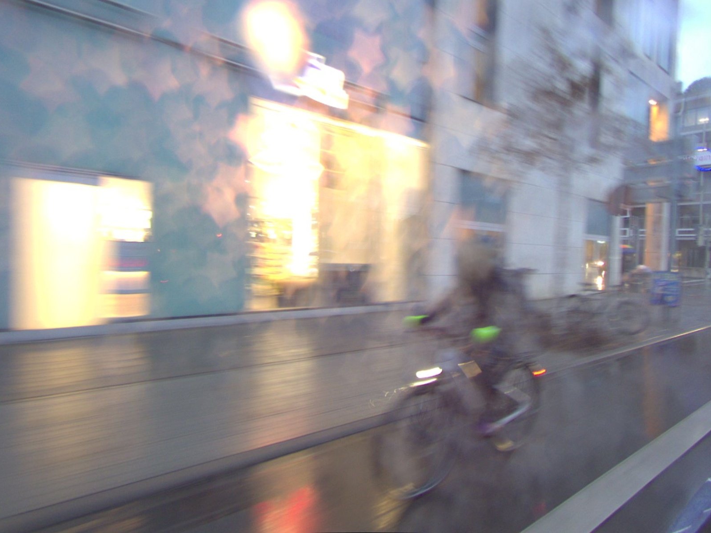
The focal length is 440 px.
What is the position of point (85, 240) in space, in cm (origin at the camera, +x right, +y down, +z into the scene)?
(-402, -39, 672)

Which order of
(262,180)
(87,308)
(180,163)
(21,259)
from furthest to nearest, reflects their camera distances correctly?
(262,180), (180,163), (87,308), (21,259)

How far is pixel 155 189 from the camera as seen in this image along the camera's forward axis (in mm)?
7274

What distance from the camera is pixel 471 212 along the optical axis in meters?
12.0

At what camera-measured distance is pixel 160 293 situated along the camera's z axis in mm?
7396

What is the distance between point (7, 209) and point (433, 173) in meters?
8.43

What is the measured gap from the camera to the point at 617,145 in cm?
822

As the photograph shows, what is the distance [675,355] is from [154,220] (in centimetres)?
1244

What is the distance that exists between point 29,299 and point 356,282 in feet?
31.5

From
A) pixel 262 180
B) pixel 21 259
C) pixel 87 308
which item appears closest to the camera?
pixel 21 259

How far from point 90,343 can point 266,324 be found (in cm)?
275

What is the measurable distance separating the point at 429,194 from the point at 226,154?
524cm

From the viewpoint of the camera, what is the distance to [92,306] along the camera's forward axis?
22.4 feet

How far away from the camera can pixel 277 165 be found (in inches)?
333

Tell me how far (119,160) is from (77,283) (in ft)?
6.26

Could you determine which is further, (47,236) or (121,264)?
(121,264)

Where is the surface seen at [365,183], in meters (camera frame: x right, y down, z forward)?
(0.33, -2.44, 13.38)

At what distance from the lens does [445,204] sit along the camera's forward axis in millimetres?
11197

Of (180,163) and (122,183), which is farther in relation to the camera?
(180,163)

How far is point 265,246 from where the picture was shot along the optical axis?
8504 millimetres

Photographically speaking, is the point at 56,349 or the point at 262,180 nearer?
the point at 56,349

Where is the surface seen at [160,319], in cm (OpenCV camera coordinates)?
(-321, 84, 739)

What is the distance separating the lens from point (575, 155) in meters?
15.2
